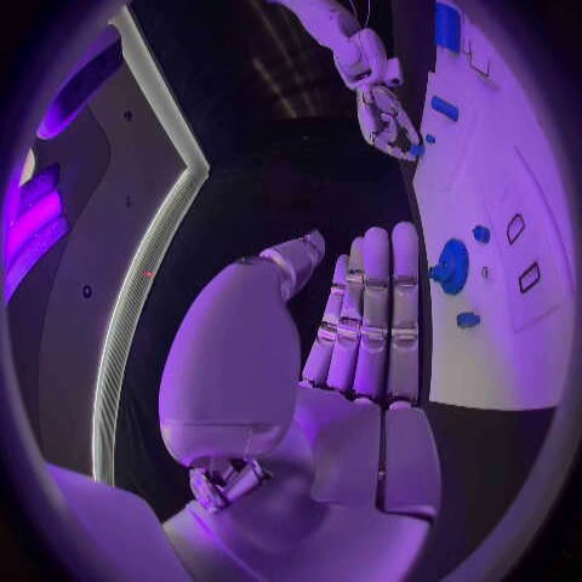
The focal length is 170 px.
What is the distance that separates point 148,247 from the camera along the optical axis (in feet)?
3.08

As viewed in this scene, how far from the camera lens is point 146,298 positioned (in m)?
0.90

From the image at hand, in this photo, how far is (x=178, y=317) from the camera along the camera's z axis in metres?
0.84

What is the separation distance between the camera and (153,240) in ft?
3.20

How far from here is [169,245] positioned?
3.610 feet

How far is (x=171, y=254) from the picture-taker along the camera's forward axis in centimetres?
106.5

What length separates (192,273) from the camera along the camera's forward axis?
95.4cm

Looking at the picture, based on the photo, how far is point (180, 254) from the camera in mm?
1045

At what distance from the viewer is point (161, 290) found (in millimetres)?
936

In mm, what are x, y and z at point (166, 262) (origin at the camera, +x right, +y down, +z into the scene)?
(-972, -175, 1033)
